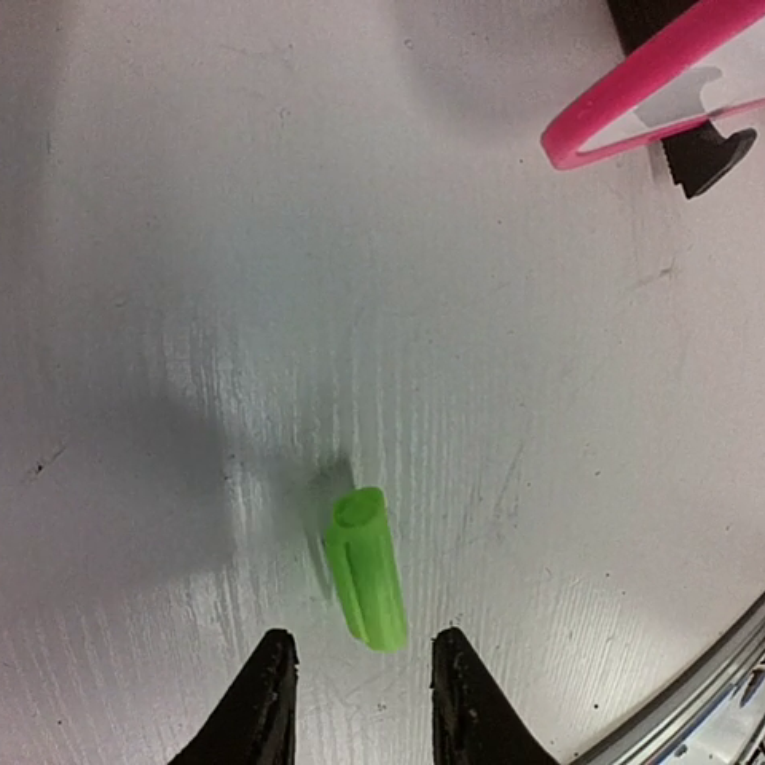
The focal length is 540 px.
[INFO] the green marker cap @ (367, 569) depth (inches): 4.4
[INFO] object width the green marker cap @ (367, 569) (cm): 1.5
